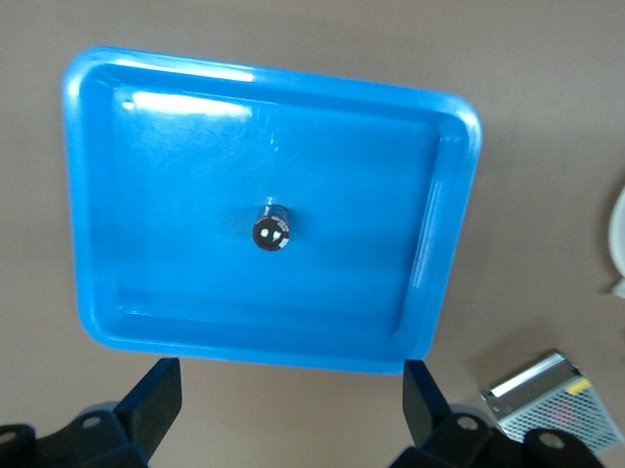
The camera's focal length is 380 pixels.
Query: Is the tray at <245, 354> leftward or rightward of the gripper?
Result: left
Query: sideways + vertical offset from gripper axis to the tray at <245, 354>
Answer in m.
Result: left by 0.057, down by 0.067
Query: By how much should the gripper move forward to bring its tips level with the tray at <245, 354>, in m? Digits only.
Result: 0.193
